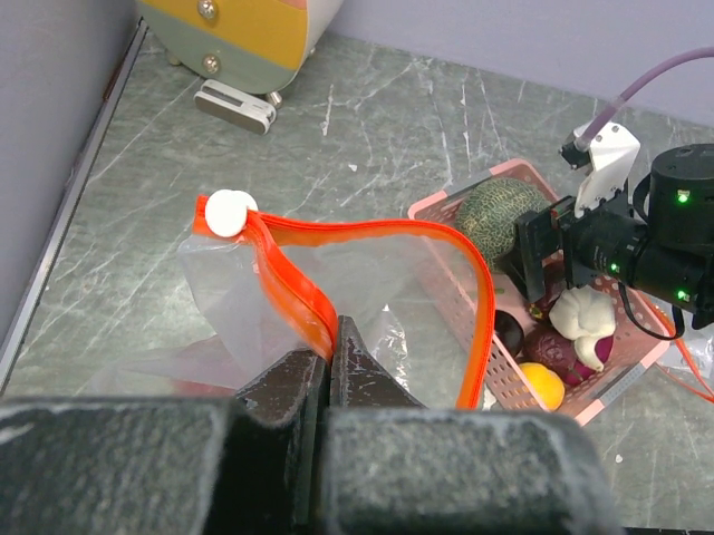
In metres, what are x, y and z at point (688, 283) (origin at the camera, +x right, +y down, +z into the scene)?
(0.253, 0.010, 0.328)

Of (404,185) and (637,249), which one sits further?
(404,185)

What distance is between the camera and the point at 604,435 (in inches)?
21.03

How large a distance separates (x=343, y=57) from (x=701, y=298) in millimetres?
597

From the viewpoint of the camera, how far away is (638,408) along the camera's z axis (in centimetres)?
56.0

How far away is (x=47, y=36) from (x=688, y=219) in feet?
2.029

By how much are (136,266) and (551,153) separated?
648 millimetres

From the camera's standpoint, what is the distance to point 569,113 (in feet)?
2.548

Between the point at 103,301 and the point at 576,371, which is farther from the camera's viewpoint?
the point at 576,371

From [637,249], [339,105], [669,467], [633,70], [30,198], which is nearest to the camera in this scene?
[637,249]

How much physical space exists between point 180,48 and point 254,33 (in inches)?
4.91

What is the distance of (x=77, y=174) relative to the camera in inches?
20.64

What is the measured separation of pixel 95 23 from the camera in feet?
1.801

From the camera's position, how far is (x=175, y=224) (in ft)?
1.713

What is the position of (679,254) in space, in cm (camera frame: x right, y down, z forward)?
(25.1, -1.2, 33.5)

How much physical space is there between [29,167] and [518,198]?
534 mm

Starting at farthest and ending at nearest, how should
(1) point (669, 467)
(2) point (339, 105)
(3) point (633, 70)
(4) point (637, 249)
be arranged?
(3) point (633, 70) > (2) point (339, 105) > (1) point (669, 467) > (4) point (637, 249)

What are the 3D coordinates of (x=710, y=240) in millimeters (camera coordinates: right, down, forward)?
(250, -21, 305)

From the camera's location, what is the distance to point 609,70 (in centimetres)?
76.4

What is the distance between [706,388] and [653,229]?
0.405 meters

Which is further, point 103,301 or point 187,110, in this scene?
point 187,110

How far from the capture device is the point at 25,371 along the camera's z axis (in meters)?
0.425

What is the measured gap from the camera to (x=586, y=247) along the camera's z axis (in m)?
0.403
